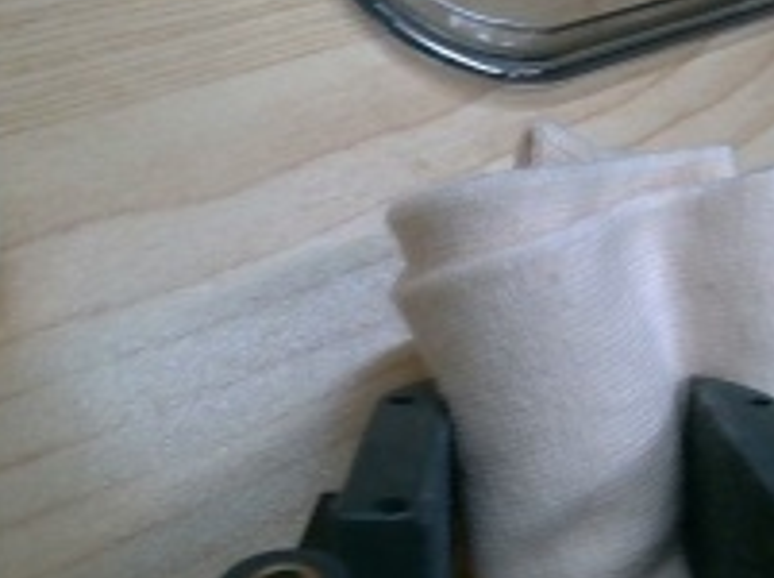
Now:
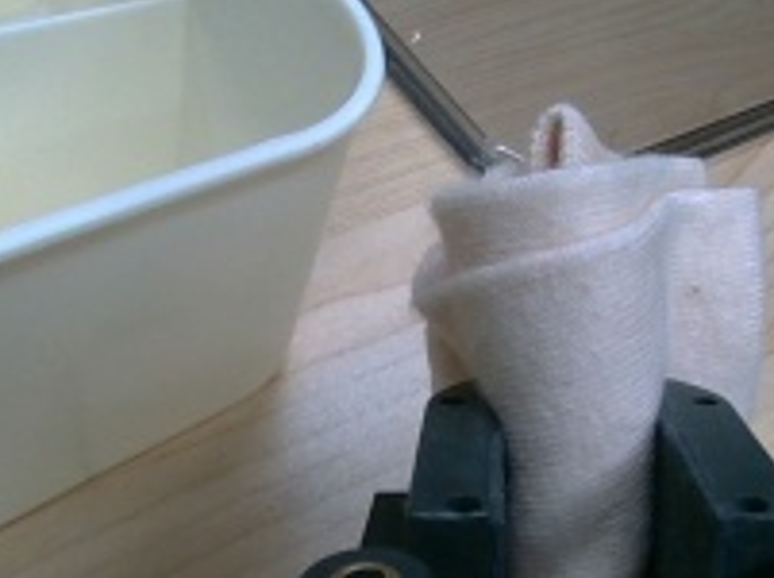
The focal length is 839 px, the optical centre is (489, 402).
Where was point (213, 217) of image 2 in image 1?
out of view
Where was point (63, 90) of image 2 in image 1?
out of view
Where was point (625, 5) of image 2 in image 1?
out of view
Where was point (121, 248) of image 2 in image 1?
out of view
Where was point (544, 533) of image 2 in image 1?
moved
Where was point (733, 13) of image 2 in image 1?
out of view
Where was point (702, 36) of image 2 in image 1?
out of view
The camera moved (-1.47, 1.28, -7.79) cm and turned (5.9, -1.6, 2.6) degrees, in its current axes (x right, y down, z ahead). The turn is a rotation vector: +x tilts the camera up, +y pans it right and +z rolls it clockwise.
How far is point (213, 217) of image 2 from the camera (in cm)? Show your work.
Match in image 1: out of view, so can't triangulate
Depth ≈ 11.1 cm
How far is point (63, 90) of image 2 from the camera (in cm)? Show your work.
Match in image 1: out of view, so can't triangulate
Depth ≈ 15.7 cm
